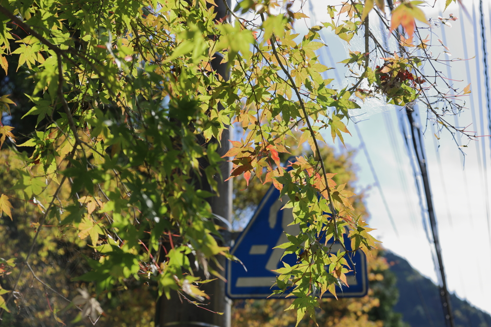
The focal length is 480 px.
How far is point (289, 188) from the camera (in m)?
1.830
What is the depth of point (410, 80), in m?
1.945
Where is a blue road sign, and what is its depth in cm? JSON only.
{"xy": [271, 258], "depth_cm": 274.3}
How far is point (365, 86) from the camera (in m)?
1.965
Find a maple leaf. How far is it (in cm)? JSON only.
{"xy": [87, 304], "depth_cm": 123.2}
